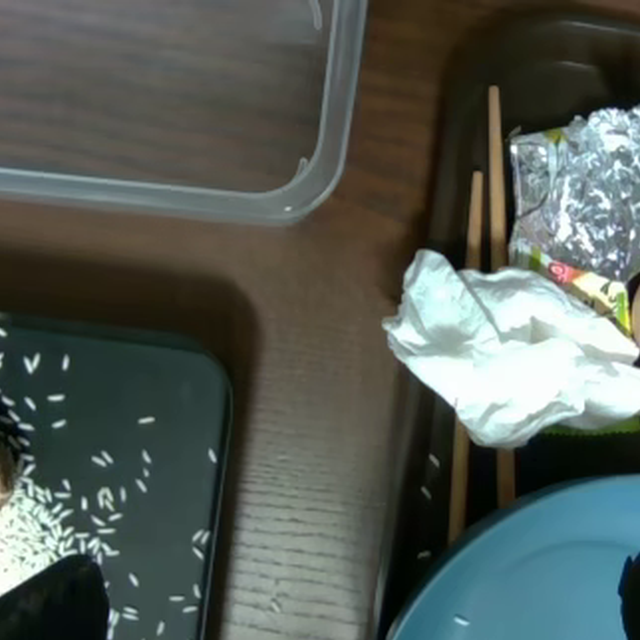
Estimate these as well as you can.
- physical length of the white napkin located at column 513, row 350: 0.099 metres.
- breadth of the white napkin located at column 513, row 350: 0.062 metres.
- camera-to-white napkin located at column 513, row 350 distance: 0.247 metres.
